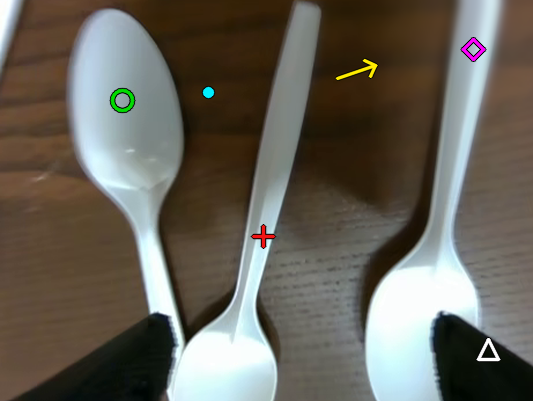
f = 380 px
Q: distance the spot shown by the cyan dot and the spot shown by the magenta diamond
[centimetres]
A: 8.4
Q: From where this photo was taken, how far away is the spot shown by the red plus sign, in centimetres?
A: 13.4
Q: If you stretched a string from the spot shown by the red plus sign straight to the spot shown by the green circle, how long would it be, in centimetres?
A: 6.5
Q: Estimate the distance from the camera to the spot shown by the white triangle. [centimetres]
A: 7.1
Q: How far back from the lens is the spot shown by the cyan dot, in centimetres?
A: 12.5
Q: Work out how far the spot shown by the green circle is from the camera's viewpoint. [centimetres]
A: 12.6
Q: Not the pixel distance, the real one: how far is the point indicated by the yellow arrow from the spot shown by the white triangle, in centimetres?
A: 8.5
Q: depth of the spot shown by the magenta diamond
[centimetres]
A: 10.8
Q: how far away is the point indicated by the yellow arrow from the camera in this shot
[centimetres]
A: 11.5
